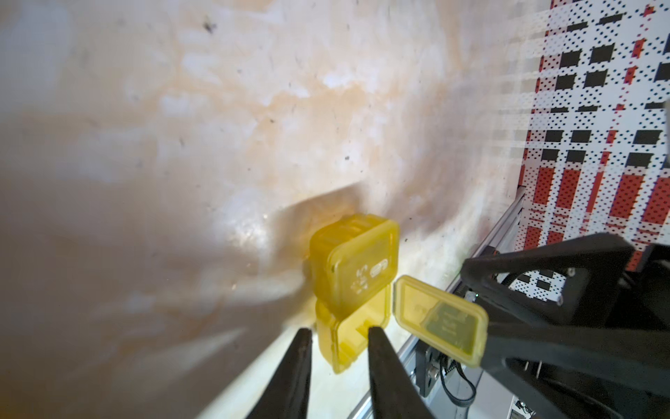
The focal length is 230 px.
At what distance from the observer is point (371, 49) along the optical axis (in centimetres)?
10.5

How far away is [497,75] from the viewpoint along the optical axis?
0.226 metres

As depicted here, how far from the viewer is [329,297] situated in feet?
0.298

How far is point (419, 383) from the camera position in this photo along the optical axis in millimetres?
234

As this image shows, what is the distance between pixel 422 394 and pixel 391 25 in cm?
29.3

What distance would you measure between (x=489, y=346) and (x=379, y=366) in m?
0.062

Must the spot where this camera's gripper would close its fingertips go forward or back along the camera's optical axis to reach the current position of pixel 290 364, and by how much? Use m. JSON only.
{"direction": "back", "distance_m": 0.022}

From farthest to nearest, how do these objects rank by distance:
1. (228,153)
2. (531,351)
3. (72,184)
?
1. (531,351)
2. (228,153)
3. (72,184)

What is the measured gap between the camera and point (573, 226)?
0.428 meters

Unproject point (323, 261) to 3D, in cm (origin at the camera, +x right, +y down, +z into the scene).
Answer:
(-0.5, 2.0, 9.0)

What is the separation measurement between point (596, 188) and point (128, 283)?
59.0cm

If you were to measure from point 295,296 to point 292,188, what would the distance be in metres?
0.045

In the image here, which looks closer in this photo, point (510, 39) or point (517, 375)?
point (517, 375)

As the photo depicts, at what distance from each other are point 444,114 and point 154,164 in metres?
0.170

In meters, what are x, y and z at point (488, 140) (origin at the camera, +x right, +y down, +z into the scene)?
(0.155, -0.065, 0.243)

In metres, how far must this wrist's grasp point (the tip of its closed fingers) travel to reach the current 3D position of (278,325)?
0.026

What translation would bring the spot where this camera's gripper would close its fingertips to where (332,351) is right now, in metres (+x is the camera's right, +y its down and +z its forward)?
(-0.002, 0.007, 0.004)

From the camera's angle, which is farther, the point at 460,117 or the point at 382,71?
the point at 460,117

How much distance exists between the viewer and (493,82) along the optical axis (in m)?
0.222

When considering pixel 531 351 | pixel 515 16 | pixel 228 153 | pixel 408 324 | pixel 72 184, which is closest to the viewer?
pixel 72 184

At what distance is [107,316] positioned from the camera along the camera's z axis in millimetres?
60

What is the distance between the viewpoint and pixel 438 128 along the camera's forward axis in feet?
0.538

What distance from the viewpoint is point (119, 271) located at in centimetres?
6.0

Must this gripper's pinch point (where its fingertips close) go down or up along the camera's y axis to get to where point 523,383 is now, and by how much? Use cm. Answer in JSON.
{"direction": "down", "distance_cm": 2.1}

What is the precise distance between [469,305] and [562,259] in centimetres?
7.8

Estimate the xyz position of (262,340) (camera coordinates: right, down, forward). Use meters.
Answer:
(-0.031, 0.051, 0.096)

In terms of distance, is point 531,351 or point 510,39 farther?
point 510,39
